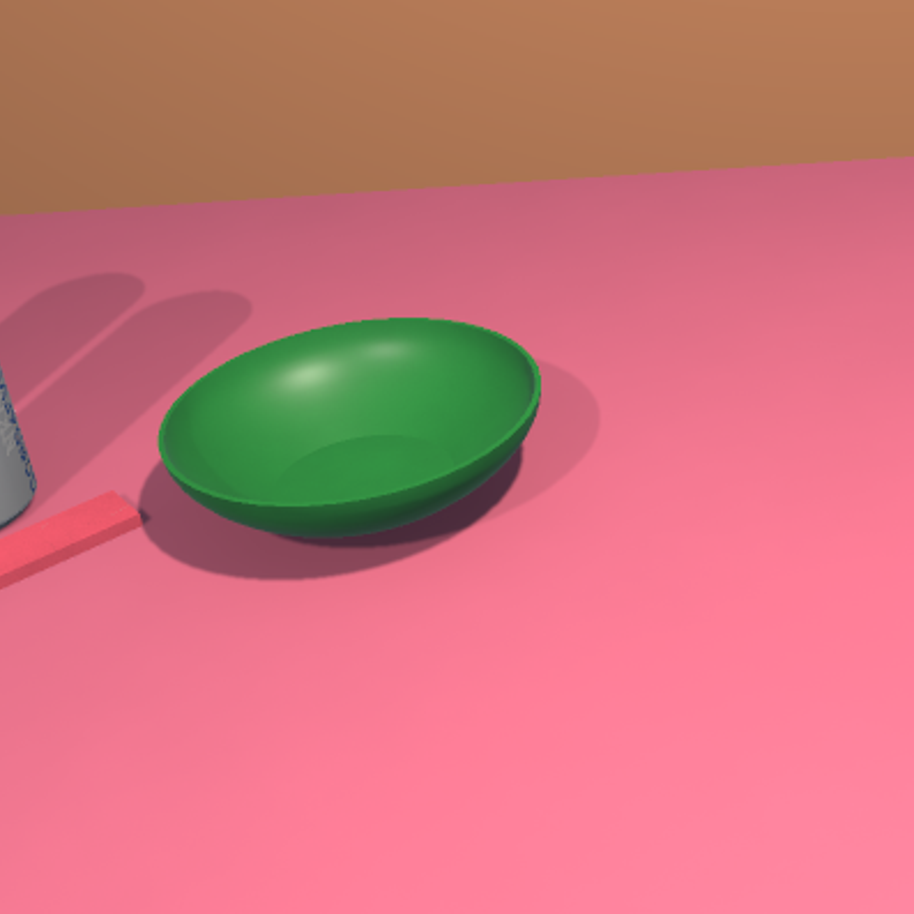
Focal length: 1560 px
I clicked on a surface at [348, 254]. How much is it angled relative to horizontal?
0 deg
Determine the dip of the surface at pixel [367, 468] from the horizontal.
0 deg
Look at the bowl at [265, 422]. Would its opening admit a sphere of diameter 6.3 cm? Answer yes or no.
Yes
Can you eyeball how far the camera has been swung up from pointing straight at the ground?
61 deg
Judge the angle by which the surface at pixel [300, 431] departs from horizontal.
31 deg
